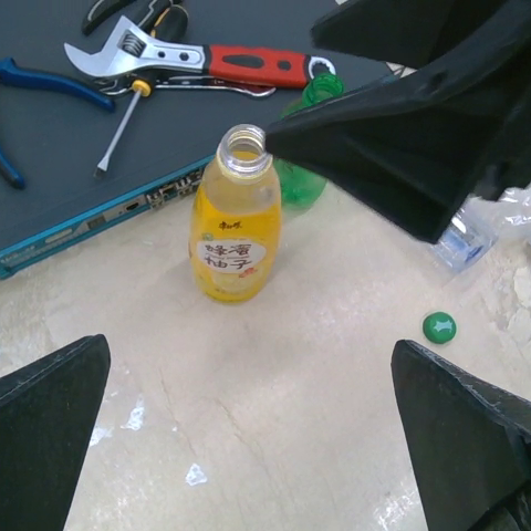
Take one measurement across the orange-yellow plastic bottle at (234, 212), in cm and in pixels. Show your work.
Actual size ≈ 5.9 cm
Edge pixels: (194, 207), (281, 219)
Size in pixels = √((281 − 194)² + (219 − 207)²) = 88 px
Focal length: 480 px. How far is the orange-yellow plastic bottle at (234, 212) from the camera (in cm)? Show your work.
Distance = focal length × actual size ÷ size in pixels = 480 × 5.9 ÷ 88 = 32.2 cm
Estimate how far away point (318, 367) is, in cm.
44.0
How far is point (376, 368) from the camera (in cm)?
44.6
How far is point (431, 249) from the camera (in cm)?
49.4
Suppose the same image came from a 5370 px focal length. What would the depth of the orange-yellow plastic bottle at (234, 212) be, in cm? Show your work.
Distance = focal length × actual size ÷ size in pixels = 5370 × 5.9 ÷ 88 = 360.0 cm
